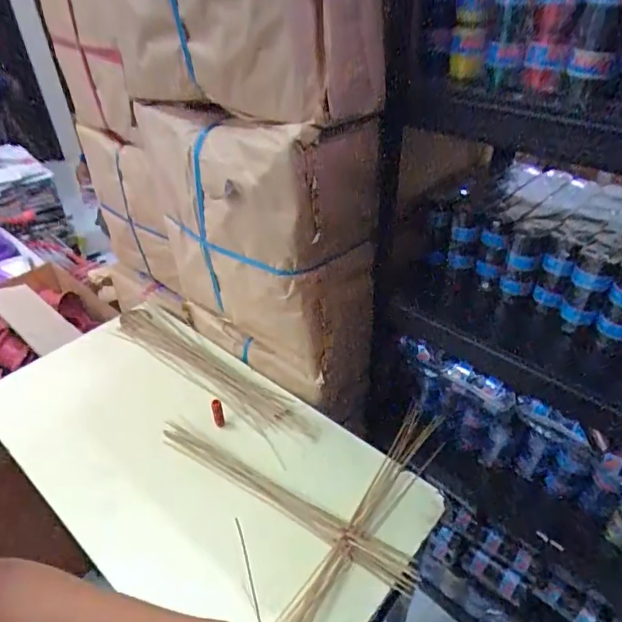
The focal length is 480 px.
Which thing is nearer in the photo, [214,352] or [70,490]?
[70,490]

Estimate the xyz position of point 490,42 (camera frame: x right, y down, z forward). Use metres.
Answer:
(0.219, -0.326, 0.584)

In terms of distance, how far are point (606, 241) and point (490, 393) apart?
29.7cm

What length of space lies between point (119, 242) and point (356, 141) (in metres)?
0.815

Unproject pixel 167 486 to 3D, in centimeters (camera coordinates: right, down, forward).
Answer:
(-22.7, 27.8, 76.0)

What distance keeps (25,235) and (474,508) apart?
219.6 cm

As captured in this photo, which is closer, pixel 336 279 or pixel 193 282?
pixel 336 279

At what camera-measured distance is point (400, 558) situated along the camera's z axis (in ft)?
2.127

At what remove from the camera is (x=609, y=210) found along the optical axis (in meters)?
0.775

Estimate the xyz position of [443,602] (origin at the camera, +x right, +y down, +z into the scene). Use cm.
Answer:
(33.6, 73.9, 121.7)

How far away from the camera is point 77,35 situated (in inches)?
36.87

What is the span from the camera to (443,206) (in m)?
0.818

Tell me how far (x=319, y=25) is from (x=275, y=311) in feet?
1.366

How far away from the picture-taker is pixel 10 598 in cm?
29.3

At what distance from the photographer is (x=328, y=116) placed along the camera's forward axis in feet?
1.935

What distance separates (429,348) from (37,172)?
2.236 meters

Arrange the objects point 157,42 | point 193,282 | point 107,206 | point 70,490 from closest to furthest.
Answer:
point 157,42, point 70,490, point 193,282, point 107,206

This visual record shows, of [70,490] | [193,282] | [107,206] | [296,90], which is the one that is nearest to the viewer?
[296,90]

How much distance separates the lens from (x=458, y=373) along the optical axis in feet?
2.767

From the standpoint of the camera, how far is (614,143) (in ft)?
1.832

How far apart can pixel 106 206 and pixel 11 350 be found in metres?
0.484

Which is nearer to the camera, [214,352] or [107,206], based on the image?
[214,352]

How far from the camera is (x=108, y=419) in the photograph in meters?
0.865
